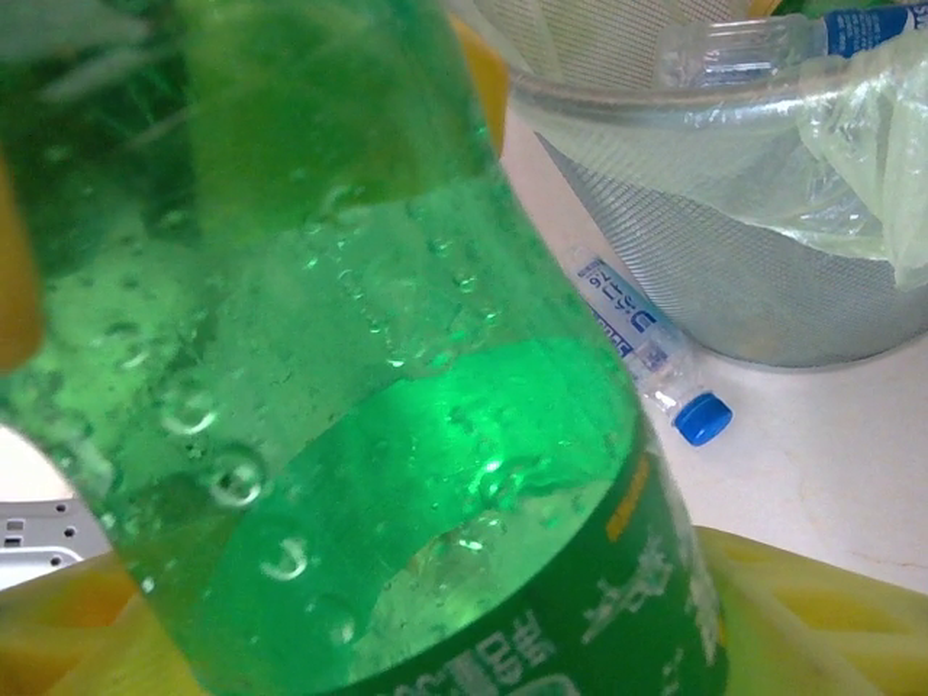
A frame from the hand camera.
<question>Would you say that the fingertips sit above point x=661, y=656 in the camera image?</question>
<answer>Yes</answer>
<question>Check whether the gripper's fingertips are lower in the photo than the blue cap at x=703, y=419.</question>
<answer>Yes</answer>
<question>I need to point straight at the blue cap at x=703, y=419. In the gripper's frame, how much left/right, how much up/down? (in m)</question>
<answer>Right 0.144 m; down 0.122 m</answer>
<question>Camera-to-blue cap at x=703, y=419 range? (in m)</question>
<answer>0.345 m</answer>
